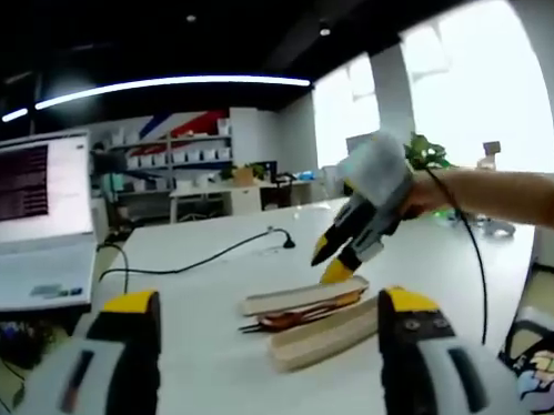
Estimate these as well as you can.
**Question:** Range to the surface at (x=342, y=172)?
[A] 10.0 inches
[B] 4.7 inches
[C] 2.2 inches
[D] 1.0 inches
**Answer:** A

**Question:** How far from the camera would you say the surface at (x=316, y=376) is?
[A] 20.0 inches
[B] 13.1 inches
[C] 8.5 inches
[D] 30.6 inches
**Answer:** C

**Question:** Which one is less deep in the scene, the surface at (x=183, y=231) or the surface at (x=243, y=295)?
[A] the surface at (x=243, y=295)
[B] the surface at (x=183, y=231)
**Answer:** A

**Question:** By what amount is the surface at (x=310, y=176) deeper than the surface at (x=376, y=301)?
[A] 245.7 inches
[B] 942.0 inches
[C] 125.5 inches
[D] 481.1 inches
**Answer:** C

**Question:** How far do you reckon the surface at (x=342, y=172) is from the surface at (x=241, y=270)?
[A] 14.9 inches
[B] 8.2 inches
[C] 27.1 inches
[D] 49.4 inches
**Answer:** A

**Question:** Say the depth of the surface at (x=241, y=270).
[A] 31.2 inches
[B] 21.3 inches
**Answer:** B

